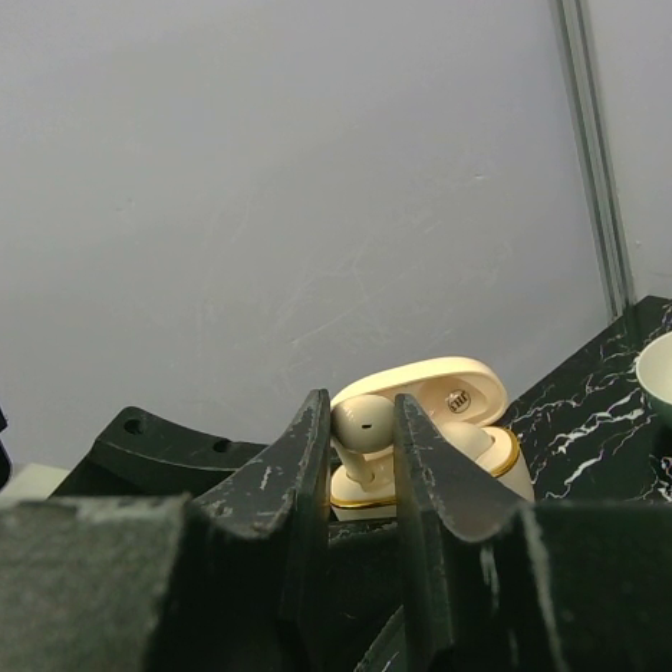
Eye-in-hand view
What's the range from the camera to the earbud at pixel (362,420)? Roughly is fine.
roughly 14 centimeters
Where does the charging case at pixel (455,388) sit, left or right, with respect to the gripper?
right
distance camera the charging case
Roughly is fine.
roughly 15 centimeters
